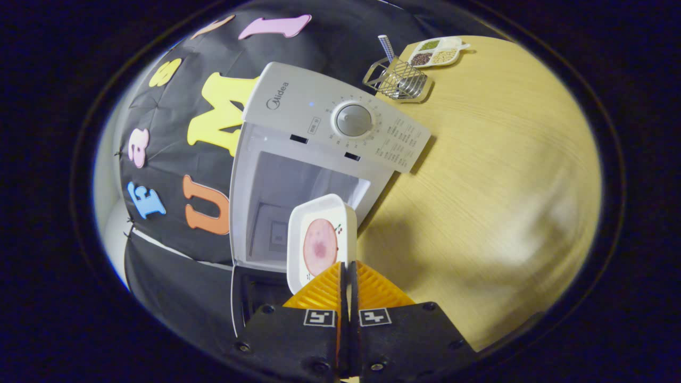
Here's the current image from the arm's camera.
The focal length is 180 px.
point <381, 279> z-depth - 0.10 meters
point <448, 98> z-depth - 0.19 meters
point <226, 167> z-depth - 0.56 meters
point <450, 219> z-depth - 0.18 meters
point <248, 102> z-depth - 0.13 meters
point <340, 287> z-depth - 0.10 meters
